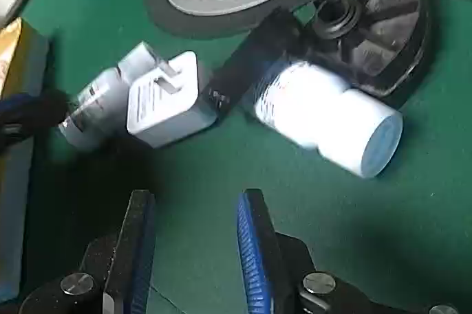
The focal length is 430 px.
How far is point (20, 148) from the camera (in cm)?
32.5
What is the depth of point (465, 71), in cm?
16.0
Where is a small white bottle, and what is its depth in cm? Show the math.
Position in the image: (303, 102)
Endpoints: (308, 149), (348, 83)
Apparent span = √((348 − 308)² + (149 − 83)²) = 77 px
Real span ≈ 3.2 cm
Distance from the camera = focal length × real span / apparent span = 430 × 3.2 / 77 = 17.9 cm
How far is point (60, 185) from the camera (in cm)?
30.0
